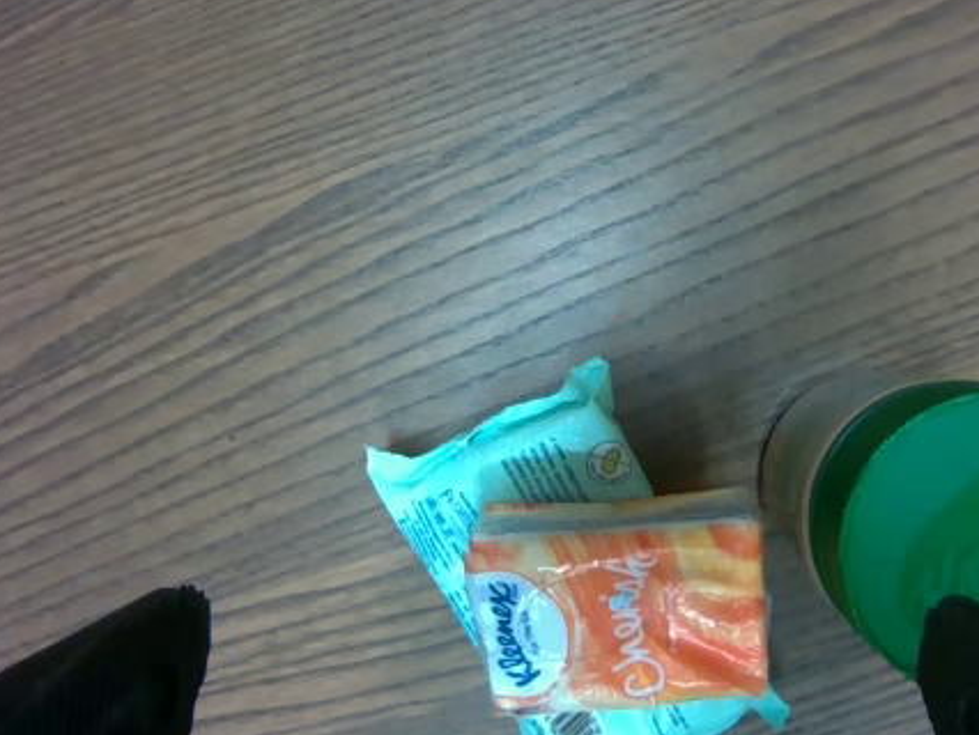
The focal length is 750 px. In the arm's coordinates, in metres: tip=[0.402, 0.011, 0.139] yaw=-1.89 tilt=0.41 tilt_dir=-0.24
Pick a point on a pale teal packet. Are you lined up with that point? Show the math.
Pale teal packet: pixel (545, 453)
Where the gripper would land: (584, 472)
Error right in the picture ≈ -0.011 m
Error up in the picture ≈ 0.005 m
Picture right, in the arm's axes = (cos(yaw), sin(yaw)) = (cos(-1.89), sin(-1.89)) = (-0.314, -0.949)
Picture up, in the arm's axes = (-sin(yaw), cos(yaw)) = (0.949, -0.314)
Move = error right · picture right + error up · picture up = -0.011 · (-0.314, -0.949) + 0.005 · (0.949, -0.314) = (0.008, 0.009) m
Goal = tip + move = (0.402, 0.011) + (0.008, 0.009) = (0.410, 0.020) m
Distance to move = √(0.008² + 0.009²) = 0.012 m
Lined up (within 0.02 m)? 0.012 < 0.02, so yes
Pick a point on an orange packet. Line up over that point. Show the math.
Orange packet: pixel (612, 586)
Where the gripper would land: (584, 472)
Error right in the picture ≈ 0.007 m
Error up in the picture ≈ -0.025 m
Picture right, in the arm's axes = (cos(yaw), sin(yaw)) = (cos(-1.89), sin(-1.89)) = (-0.314, -0.949)
Picture up, in the arm's axes = (-sin(yaw), cos(yaw)) = (0.949, -0.314)
Move = error right · picture right + error up · picture up = 0.007 · (-0.314, -0.949) + (-0.025) · (0.949, -0.314) = (-0.026, 0.001) m
Goal = tip + move = (0.402, 0.011) + (-0.026, 0.001) = (0.376, 0.012) m
Distance to move = √((-0.026)² + 0.001²) = 0.026 m
Already lined up (within 0.02 m)? 0.026 ≥ 0.02, so no
